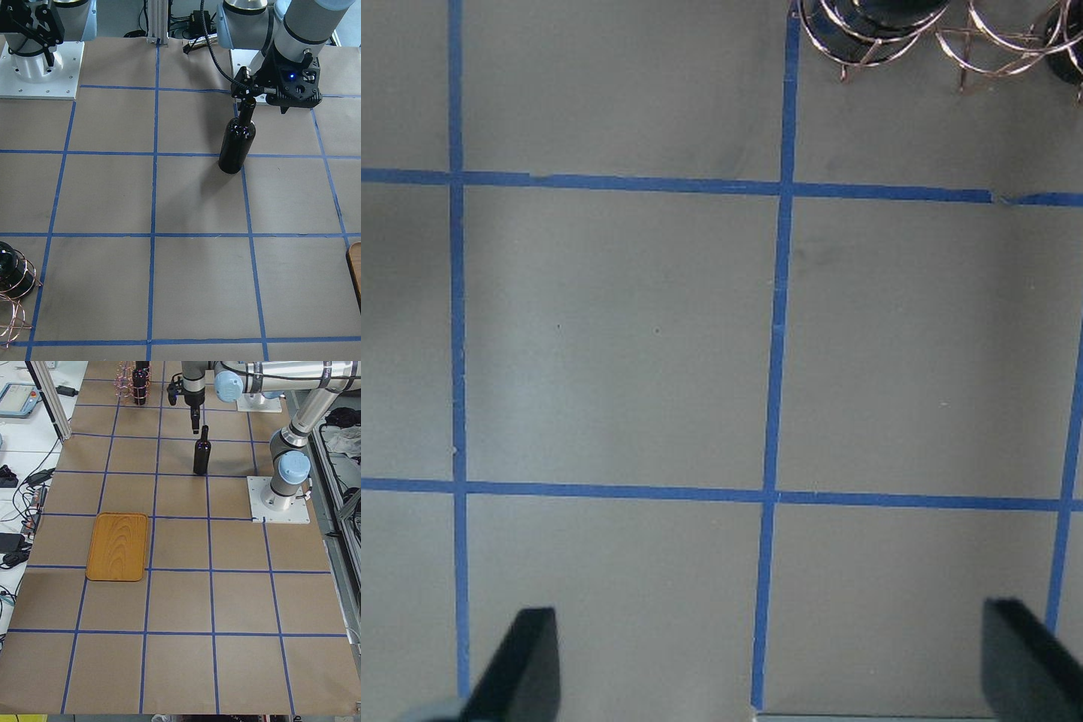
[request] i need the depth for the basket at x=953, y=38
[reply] 49.7 cm
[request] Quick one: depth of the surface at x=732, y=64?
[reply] 50.0 cm
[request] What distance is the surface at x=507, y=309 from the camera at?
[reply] 52.7 cm
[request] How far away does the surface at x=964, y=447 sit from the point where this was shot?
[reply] 54.8 cm
